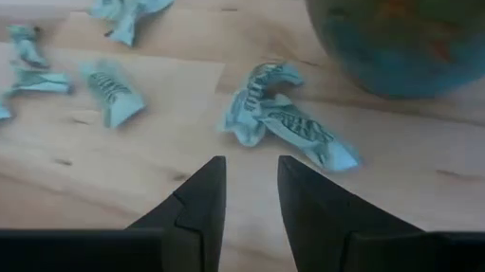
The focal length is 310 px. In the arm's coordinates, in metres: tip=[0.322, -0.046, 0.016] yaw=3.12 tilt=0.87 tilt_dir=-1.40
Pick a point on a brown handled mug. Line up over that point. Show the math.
Brown handled mug: at (421, 9)
Going straight down, the gripper lands at: (263, 193)
Offset right in the picture: about 0.057 m
Offset up in the picture: about 0.036 m
Picture right, in the arm's axes = (cos(yaw), sin(yaw)) = (cos(3.12), sin(3.12)) = (-1.000, 0.022)
Picture up, in the arm's axes = (-sin(yaw), cos(yaw)) = (-0.022, -1.000)
Move = offset right * picture right + offset up * picture up = 0.057 * (-1.000, 0.022) + 0.036 * (-0.022, -1.000) = (-0.058, -0.035) m
Target = tip + move = (0.322, -0.046) + (-0.058, -0.035) = (0.264, -0.081) m
Distance to move = sqrt((-0.058)^2 + (-0.035)^2) = 0.068 m
Lined up before moving (within 0.02 m)? 0.068 >= 0.02, so no
